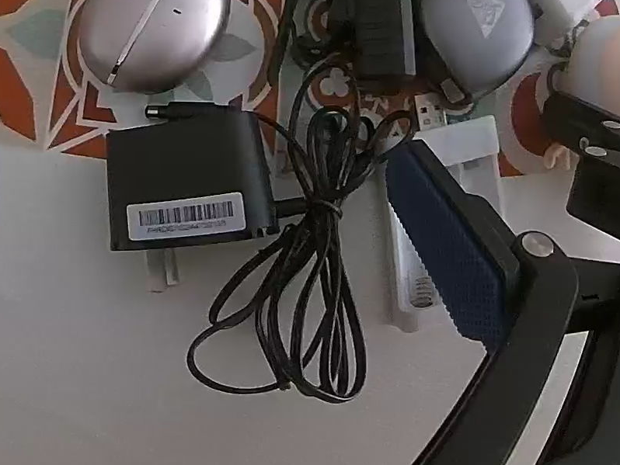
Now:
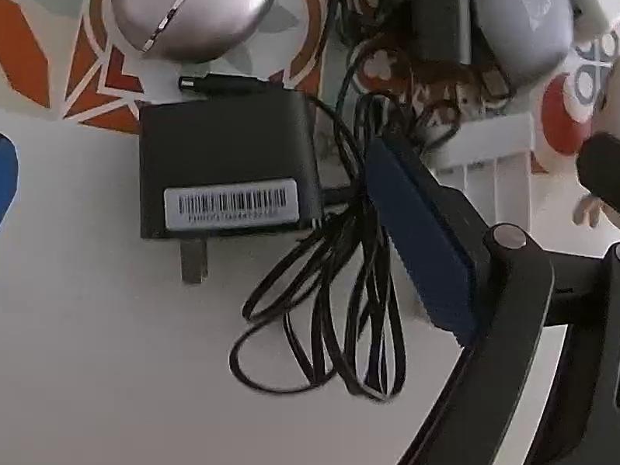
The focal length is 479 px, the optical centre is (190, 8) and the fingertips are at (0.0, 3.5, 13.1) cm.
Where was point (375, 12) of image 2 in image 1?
[326, 33]
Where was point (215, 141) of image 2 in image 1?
[168, 161]
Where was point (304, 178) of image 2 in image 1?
[250, 190]
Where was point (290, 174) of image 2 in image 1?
[236, 187]
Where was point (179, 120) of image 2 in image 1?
[136, 143]
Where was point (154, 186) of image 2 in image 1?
[118, 203]
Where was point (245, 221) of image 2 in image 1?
[197, 231]
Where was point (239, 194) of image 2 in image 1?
[191, 207]
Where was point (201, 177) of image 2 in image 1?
[158, 193]
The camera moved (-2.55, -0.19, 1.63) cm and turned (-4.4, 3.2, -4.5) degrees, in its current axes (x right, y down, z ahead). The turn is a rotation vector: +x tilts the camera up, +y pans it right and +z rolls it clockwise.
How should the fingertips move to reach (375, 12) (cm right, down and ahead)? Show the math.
Match in image 1: (326, 33)
Lens distortion: too large to triangulate
Estimated depth ≈ 15.5 cm
Right of the camera ≈ 6.3 cm
Down from the camera ≈ 0.1 cm
Offset = (right, down, depth) − fingertips = (6.3, 0.1, 15.5) − (0.0, 3.5, 13.1) = (6.3, -3.4, 2.4) cm
If I closed now, would that point be between the fingertips? no
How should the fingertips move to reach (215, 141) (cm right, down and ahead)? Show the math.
Match in image 1: (168, 161)
Lens distortion: small
With the camera's turn undone = (168, 161) rotated by (4.4, -3.2, 4.5) degrees = (132, 119)
Shift in x = 132 − 215 = -83 px
Pixels from centre = 132 − 190 = -58 px
Depth = (focal length × move right − pixels from centre × move ahead) ÷ shift = (479 × (-2.55) − (-58) × 1.63) ÷ (-83) = (-1221.45 − (-94.54)) ÷ (-83) = -1126.91 ÷ (-83) = 13.6 cm
Right of the camera = (x − centre x) × depth ÷ focal length = (215 − 190) × 13.6 ÷ 479 = 0.7 cm
Down from the camera = (y − centre y) × depth ÷ focal length = (141 − 8) × 13.6 ÷ 479 = 3.8 cm
Offset = (right, down, depth) − fingertips = (0.7, 3.8, 13.6) − (0.0, 3.5, 13.1) = (0.7, 0.3, 0.5) cm
If I closed now, would that point be between the fingertips? yes
